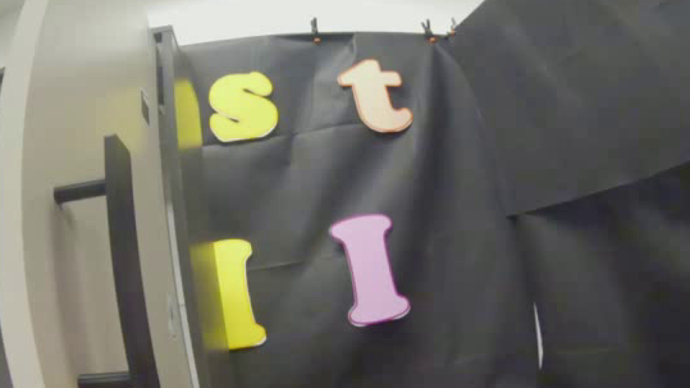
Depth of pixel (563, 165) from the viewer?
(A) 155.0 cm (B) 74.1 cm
B
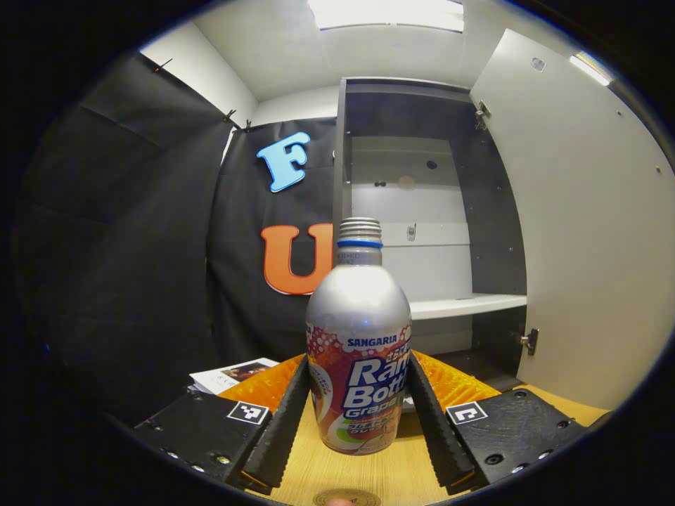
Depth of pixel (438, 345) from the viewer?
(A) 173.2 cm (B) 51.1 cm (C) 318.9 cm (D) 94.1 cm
B
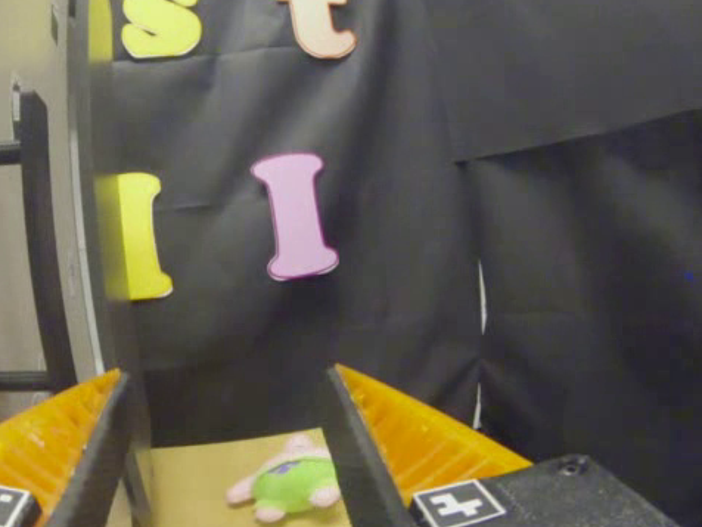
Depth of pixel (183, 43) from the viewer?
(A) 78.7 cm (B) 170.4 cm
A
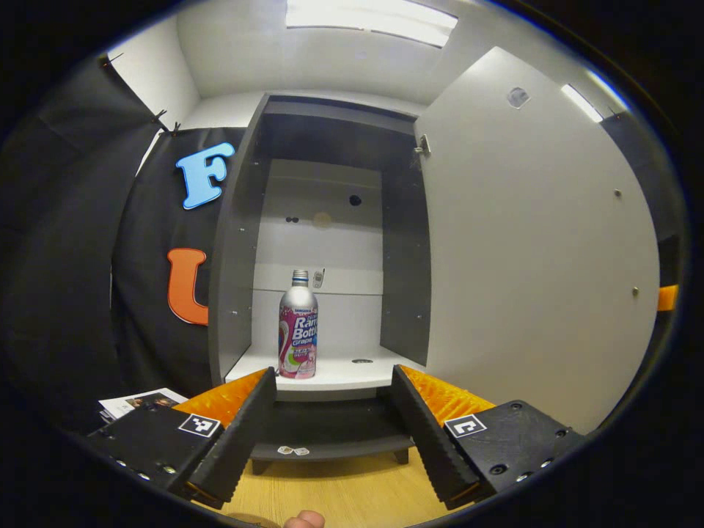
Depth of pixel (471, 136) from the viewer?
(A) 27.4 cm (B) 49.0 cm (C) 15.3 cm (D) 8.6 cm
A
